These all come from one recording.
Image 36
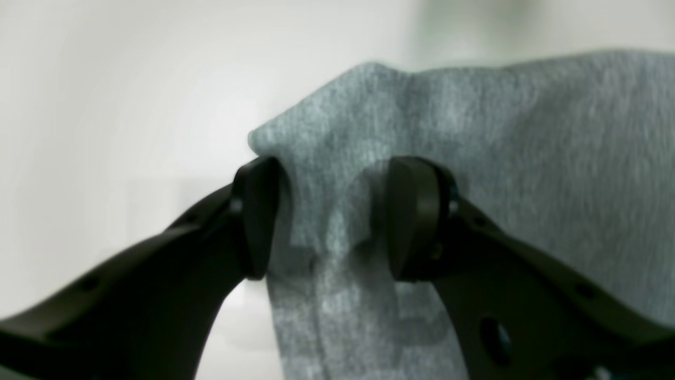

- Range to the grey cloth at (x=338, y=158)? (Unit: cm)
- ~11.0 cm
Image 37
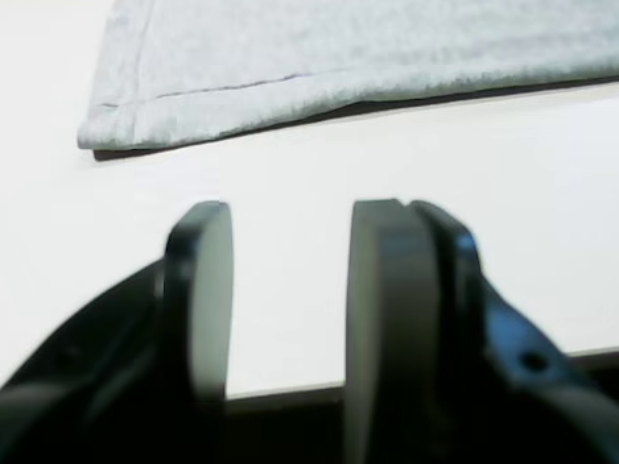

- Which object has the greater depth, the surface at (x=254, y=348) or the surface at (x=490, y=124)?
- the surface at (x=490, y=124)
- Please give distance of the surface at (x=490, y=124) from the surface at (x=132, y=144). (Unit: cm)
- ~12.9 cm
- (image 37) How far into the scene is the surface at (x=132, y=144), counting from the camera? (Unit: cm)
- ~27.0 cm
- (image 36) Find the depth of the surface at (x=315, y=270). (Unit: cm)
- ~11.5 cm
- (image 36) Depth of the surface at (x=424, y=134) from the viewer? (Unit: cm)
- ~11.4 cm
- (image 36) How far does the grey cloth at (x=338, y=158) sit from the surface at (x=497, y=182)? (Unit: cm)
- ~6.6 cm
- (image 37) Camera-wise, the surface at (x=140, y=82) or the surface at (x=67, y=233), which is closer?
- the surface at (x=67, y=233)
